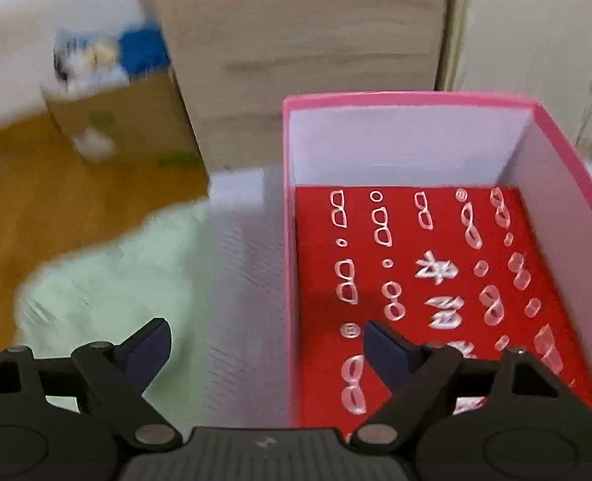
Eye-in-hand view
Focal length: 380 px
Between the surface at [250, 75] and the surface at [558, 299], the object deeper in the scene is the surface at [250, 75].
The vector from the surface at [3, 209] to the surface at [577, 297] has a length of 48.1 in.
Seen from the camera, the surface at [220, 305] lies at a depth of 10.4 in.
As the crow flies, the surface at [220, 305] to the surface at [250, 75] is 17.6 in.
